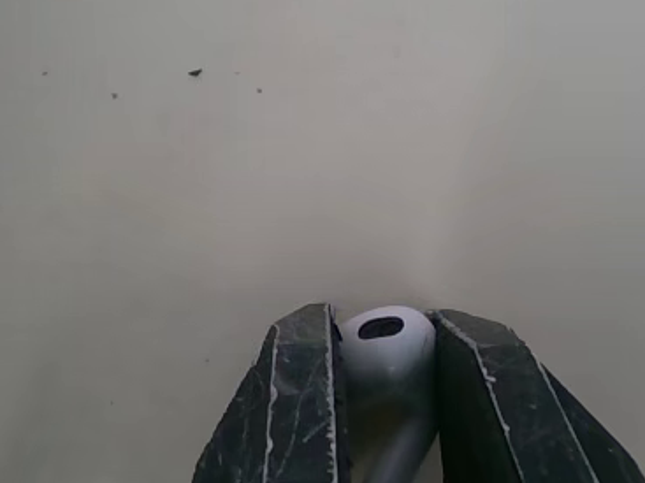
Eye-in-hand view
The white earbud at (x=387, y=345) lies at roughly 9.1 cm from the camera.
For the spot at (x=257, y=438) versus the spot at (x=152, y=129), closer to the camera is the spot at (x=257, y=438).
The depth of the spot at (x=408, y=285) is 11.2 cm.
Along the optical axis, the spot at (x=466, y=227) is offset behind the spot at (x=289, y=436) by 4.8 cm.
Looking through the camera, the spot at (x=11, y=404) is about 10.1 cm away.
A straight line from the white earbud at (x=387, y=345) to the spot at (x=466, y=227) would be 3.3 cm long.
